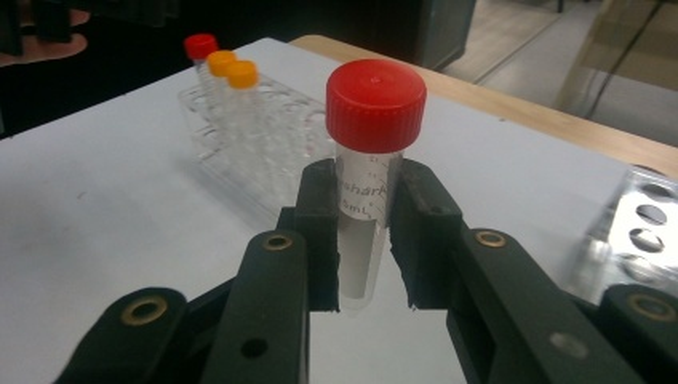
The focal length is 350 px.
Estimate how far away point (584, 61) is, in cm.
129.0
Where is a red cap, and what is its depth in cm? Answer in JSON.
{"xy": [374, 87], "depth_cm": 7.0}
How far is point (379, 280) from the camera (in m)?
0.252
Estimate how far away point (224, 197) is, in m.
0.315
